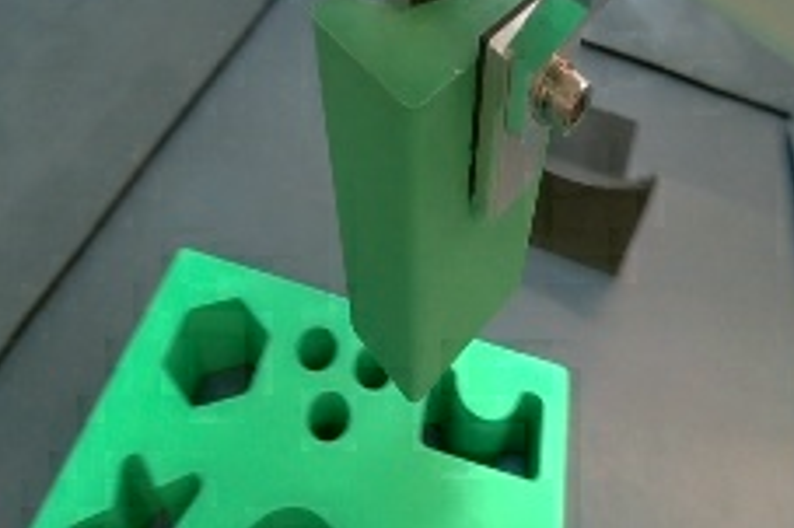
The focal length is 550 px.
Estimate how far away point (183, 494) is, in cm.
25.4
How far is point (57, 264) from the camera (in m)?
0.35
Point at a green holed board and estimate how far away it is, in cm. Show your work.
Location: (243, 438)
Edge pixels: (61, 477), (564, 477)
Size in the image = 564 − 61 = 503 px
Real size ≈ 23.3 cm
Depth = focal length × real size ÷ size in the image = 550 × 23.3 ÷ 503 = 25.5 cm
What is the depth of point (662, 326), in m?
0.39
